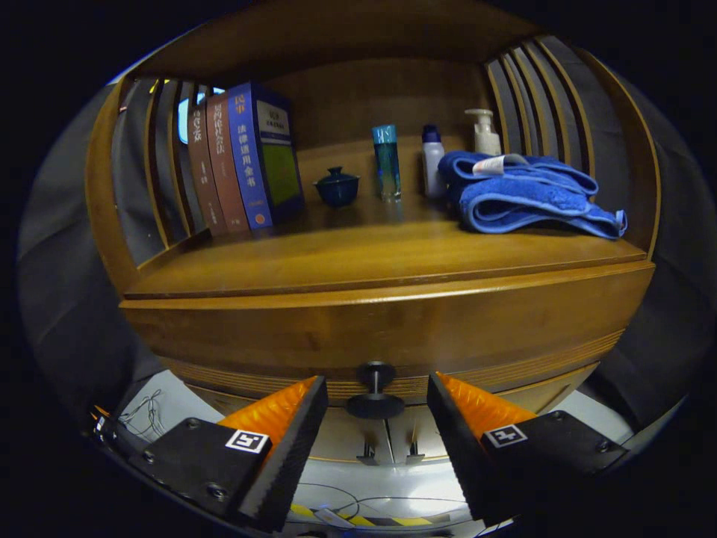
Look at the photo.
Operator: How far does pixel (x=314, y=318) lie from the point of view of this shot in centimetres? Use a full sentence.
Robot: Pixel (x=314, y=318) sits 12.8cm from the camera.
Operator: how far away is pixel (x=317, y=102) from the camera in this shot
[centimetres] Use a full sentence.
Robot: Looking through the camera, pixel (x=317, y=102) is about 38.2cm away.
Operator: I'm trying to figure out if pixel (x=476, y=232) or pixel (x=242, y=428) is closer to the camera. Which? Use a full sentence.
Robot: Between pixel (x=242, y=428) and pixel (x=476, y=232), the nearer to the camera turns out to be pixel (x=242, y=428).
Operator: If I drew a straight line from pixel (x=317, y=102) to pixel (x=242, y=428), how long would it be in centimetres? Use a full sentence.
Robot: The Euclidean distance from pixel (x=317, y=102) to pixel (x=242, y=428) measures 55.9cm.
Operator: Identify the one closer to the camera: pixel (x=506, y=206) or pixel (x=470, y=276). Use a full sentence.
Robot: Of pixel (x=506, y=206) and pixel (x=470, y=276), the shallower in depth is pixel (x=470, y=276).
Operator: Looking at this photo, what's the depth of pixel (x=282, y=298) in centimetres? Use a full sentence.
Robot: Along the camera's viewing axis, pixel (x=282, y=298) is 13.5cm out.
